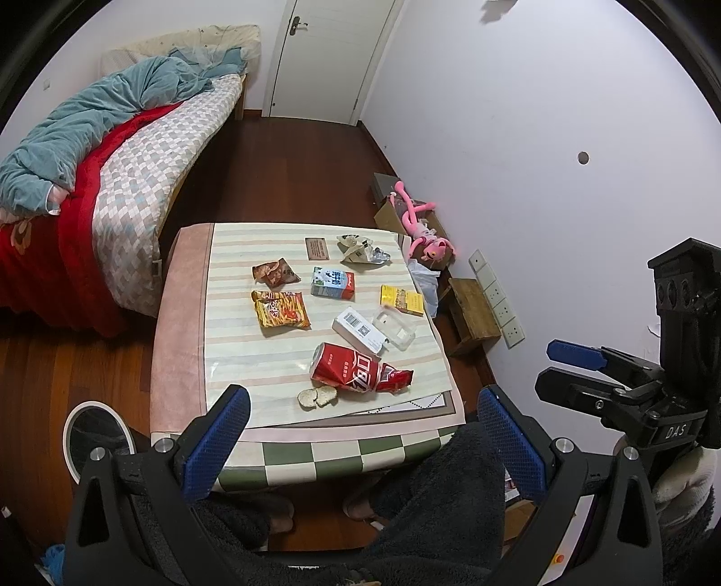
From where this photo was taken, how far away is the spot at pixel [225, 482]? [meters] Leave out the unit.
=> 0.330
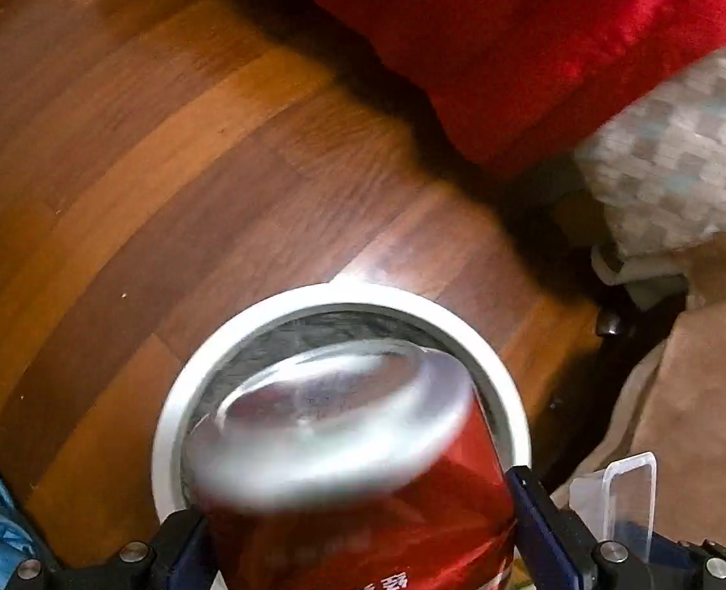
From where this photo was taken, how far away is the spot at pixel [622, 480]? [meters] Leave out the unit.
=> 0.161
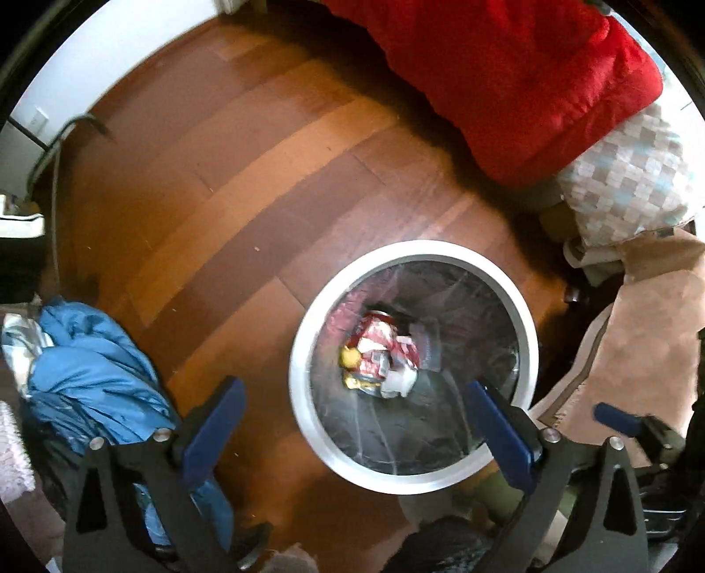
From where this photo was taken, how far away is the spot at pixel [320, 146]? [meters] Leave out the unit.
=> 0.530
